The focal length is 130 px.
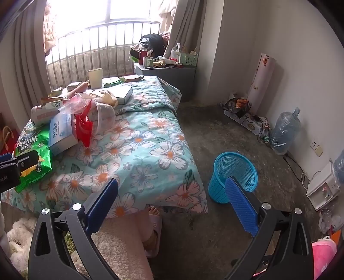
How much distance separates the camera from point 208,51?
108.8 centimetres

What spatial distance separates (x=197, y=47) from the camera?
1.20 m

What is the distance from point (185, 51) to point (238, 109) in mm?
789

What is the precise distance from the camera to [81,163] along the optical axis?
0.745 ft

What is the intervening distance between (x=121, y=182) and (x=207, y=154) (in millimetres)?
808

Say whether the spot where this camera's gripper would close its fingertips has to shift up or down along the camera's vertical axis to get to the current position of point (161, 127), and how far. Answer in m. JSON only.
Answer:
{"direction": "up", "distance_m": 0.073}

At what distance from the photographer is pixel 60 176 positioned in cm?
18.7

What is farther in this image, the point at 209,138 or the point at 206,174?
the point at 209,138

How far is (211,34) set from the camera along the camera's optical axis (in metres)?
0.95

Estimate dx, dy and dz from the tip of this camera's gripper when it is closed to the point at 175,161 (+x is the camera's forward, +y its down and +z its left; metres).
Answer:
(0.123, 0.000, -0.008)

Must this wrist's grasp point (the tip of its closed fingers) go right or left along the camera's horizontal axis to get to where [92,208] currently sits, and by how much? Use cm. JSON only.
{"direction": "left", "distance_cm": 5.2}

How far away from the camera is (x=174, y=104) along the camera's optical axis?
0.68 m

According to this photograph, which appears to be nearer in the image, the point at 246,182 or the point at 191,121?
the point at 246,182

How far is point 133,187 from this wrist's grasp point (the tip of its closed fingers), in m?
0.11

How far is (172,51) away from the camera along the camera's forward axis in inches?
45.75

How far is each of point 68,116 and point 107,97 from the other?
4.68 inches

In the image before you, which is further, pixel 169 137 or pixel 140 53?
pixel 140 53

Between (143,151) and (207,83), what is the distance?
1.26 meters

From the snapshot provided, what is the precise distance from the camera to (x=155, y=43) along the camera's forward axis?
1273mm

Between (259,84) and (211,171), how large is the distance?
1038mm

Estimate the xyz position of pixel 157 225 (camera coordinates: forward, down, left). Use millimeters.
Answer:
(526, 383, 63)

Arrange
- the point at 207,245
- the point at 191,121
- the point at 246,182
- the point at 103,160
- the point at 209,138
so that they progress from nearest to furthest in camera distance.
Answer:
1. the point at 103,160
2. the point at 207,245
3. the point at 246,182
4. the point at 209,138
5. the point at 191,121

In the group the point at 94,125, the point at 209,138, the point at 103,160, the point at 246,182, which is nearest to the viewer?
the point at 103,160

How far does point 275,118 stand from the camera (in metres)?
1.13

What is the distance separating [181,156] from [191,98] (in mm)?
1384

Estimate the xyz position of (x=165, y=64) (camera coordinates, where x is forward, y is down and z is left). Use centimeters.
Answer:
(111.3, -74.1, 4.9)

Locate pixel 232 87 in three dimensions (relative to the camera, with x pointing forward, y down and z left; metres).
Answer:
(1.401, -0.662, -0.763)
